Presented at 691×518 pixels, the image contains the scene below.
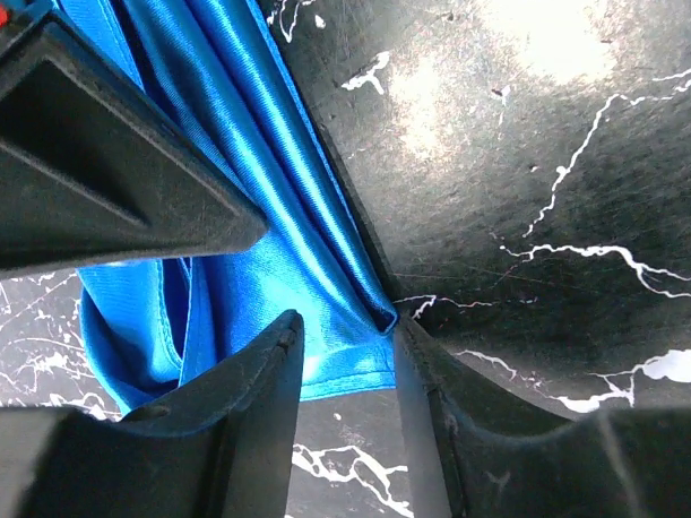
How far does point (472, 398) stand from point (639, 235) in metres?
0.055

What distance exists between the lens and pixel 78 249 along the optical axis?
0.430 ft

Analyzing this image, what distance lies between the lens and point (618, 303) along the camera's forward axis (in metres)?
0.111

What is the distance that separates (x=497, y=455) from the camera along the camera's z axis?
4.3cm

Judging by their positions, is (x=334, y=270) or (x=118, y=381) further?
(x=118, y=381)

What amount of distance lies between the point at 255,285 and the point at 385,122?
76 mm

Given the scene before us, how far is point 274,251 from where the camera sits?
160 millimetres

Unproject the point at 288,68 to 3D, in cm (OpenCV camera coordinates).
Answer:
(-1.6, -5.4, 13.9)

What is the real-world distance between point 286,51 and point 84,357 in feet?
0.883

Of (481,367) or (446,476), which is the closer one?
(446,476)

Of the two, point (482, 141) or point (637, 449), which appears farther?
point (482, 141)

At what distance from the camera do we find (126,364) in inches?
8.87

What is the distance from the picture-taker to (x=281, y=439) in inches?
3.81

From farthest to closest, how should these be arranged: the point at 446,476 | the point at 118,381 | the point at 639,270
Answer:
the point at 118,381, the point at 639,270, the point at 446,476

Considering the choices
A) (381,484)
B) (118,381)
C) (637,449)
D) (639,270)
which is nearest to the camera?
(637,449)

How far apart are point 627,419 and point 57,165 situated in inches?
4.90

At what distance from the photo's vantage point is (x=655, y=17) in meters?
0.087

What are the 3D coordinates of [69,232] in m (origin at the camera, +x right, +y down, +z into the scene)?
(-0.071, -0.007, 0.127)

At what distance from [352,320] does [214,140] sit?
0.069m

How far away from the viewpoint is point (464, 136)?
11.7 cm

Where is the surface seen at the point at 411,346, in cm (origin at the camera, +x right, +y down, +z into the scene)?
(1.5, 2.0, 11.2)

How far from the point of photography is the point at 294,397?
116mm

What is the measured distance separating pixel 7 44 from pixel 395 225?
9.5cm
